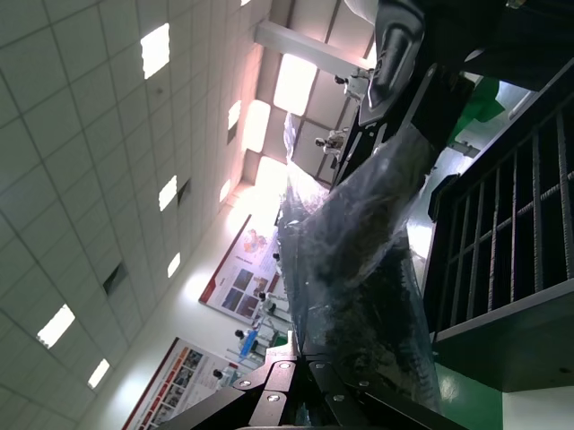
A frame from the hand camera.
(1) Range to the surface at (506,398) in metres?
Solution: 0.52 meters, roughly.
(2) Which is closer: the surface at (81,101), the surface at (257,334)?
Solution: The surface at (81,101).
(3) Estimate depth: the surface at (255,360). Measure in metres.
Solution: It's roughly 6.82 meters from the lens.
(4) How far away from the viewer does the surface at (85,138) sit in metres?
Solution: The depth is 3.88 meters.
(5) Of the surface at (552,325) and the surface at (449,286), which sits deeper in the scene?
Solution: I think the surface at (449,286).
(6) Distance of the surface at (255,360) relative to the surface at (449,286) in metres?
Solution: About 6.90 meters, straight-line.
